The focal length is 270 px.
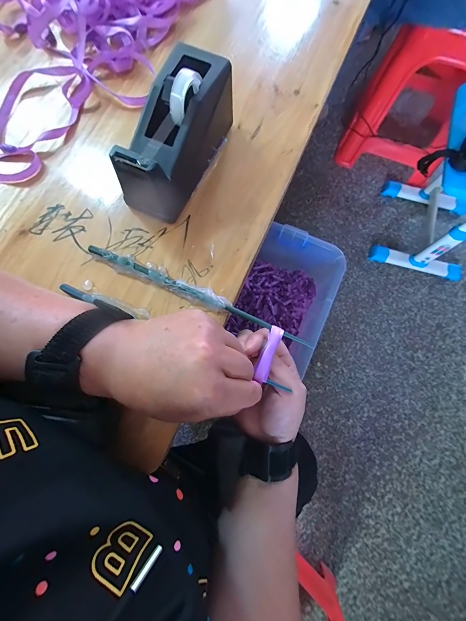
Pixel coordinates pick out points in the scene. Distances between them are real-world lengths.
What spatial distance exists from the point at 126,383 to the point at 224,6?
1.626 feet

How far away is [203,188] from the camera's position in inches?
11.60

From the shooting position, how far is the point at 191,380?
168mm

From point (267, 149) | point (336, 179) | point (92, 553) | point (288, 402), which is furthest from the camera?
point (336, 179)

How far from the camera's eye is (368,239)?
3.470 ft

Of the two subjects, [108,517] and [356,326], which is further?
[356,326]

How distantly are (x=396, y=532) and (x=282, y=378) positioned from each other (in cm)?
95.1

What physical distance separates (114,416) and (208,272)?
15.4 centimetres

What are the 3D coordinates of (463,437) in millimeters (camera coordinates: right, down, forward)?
(769, 424, 888)

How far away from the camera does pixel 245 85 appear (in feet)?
1.078

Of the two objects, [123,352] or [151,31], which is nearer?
[123,352]

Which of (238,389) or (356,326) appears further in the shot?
(356,326)

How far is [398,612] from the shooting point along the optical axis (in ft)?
2.546

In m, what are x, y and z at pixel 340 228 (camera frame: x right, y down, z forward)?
(0.432, -0.331, 1.072)

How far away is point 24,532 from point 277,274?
86.6 centimetres

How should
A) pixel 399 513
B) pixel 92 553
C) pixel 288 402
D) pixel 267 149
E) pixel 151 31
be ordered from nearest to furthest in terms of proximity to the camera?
pixel 92 553 → pixel 288 402 → pixel 267 149 → pixel 151 31 → pixel 399 513

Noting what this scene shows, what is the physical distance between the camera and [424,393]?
921mm

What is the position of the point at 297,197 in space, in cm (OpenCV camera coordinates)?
(26.7, -46.7, 109.8)

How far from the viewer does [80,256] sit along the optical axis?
0.897 ft

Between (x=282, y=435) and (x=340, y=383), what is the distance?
765 millimetres

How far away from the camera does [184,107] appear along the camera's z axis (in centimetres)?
24.0

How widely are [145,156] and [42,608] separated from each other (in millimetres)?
302

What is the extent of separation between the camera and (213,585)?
23.8 cm
